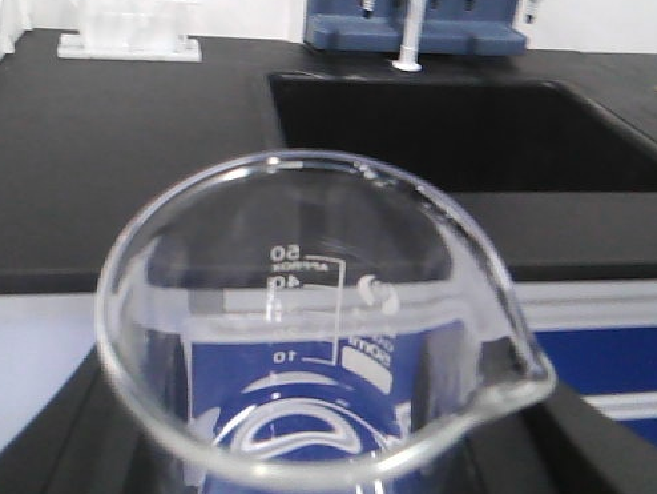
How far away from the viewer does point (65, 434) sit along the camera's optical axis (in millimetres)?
87

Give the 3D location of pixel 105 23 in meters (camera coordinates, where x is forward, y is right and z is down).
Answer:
(1.013, -0.351, -0.353)

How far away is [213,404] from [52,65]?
3.200ft

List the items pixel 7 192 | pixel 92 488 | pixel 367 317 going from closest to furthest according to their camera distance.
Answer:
pixel 92 488 → pixel 367 317 → pixel 7 192

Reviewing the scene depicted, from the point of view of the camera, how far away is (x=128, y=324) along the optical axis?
10.1cm

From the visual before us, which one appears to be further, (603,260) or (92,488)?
(603,260)

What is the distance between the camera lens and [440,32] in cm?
117.0

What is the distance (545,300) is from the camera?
0.71 m

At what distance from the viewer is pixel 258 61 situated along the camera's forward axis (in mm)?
1080

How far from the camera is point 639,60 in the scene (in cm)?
129.8

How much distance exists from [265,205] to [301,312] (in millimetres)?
21

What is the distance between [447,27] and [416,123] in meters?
0.22

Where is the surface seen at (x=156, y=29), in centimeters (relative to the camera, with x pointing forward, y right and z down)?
(103.5, -27.6, -34.9)

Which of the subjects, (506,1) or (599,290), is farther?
(506,1)

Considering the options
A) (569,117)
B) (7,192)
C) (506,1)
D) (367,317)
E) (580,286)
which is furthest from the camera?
(506,1)

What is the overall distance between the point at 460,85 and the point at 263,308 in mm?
1039

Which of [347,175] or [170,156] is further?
[170,156]

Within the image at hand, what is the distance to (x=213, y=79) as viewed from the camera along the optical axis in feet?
3.22

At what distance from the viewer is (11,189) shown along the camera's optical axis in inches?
25.26

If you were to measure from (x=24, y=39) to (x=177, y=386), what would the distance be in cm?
111.1

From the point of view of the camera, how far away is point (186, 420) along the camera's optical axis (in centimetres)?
11.9

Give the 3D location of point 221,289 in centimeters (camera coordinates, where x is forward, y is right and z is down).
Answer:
(12.2, -2.0, 0.8)

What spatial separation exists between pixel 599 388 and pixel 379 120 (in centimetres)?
53.2
